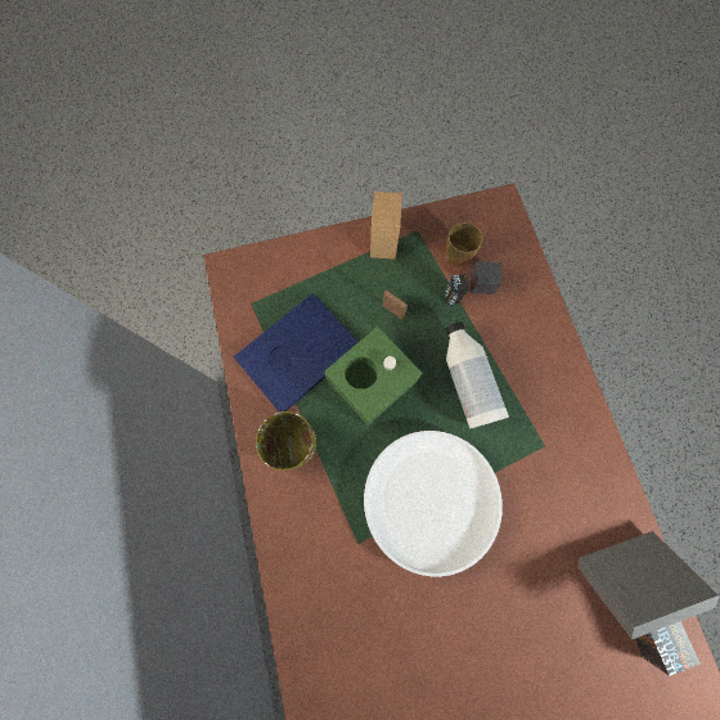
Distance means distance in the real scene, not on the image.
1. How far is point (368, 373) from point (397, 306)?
Around 12.1 cm
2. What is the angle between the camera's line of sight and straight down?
Around 15 degrees
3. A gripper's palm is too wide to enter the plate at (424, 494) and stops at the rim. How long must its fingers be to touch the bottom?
Around 1.9 cm
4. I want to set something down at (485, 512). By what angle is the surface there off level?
Around 22 degrees
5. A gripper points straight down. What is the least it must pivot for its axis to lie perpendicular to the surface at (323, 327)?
Around 0 degrees
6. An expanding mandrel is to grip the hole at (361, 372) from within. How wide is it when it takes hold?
Around 5.0 cm
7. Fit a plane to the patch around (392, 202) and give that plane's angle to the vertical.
Around 90 degrees
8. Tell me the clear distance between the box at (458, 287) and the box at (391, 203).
Around 10.7 cm
